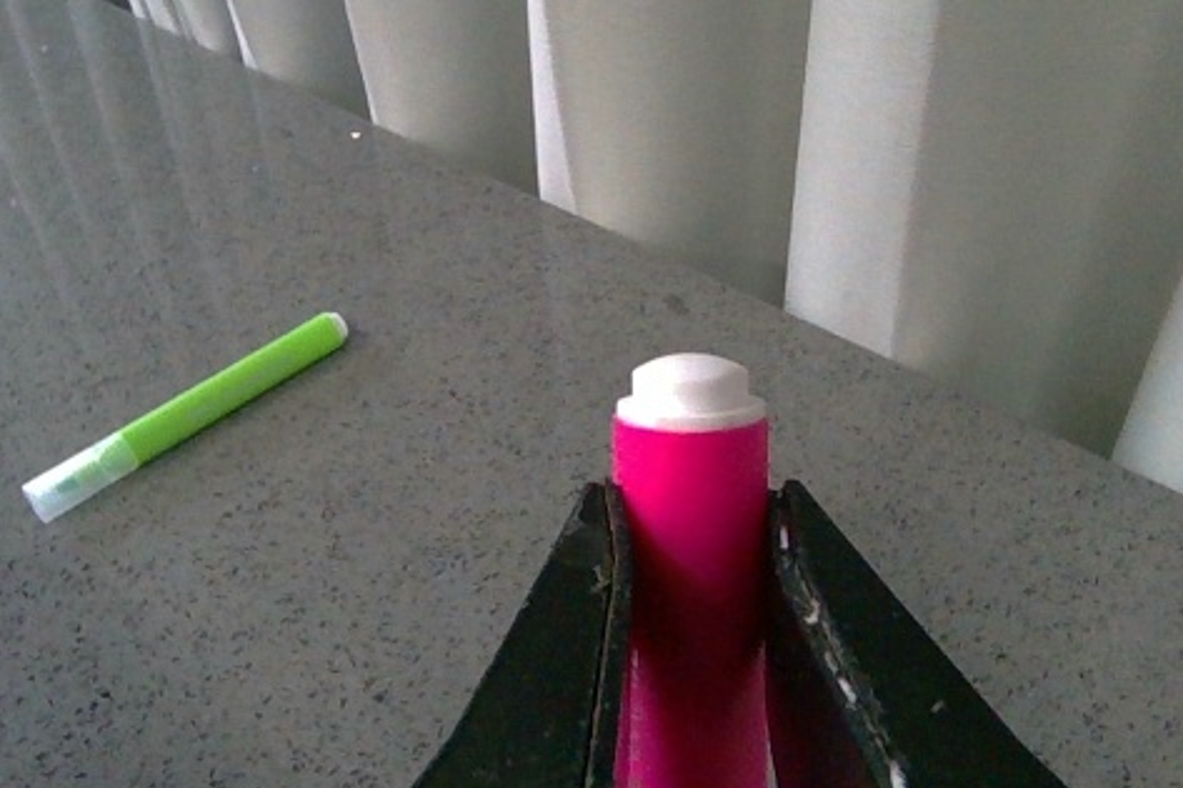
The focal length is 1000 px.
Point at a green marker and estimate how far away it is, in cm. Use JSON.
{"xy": [241, 381], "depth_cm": 39.6}
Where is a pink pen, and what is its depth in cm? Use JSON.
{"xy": [691, 424], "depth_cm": 9.1}
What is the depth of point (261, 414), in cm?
39.7
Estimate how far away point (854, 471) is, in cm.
36.3
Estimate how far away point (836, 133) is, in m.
0.371
